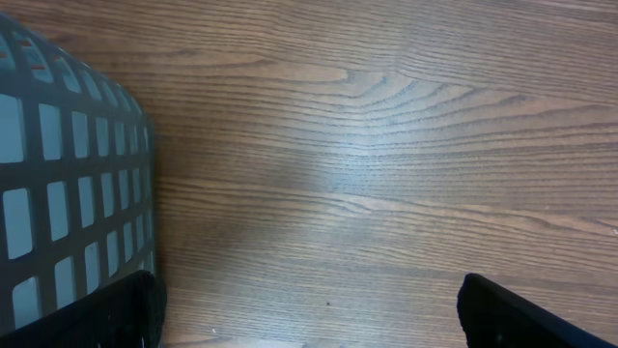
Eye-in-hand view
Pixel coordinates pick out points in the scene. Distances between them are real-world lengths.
How much is the distance from point (574, 208) to point (580, 182)? About 2.9cm.
From where this photo was taken, how far away is point (210, 158)? 30.8cm, roughly.
Report the point-to-point distance between point (210, 158) and point (590, 159). I'd say 39.7cm.
distance camera point (590, 159) Roughly 33.1cm from the viewpoint.
Is it more than 20cm from the camera to point (422, 251)? Yes
Distance, point (422, 251) to point (208, 38)? Best guess: 30.2cm.
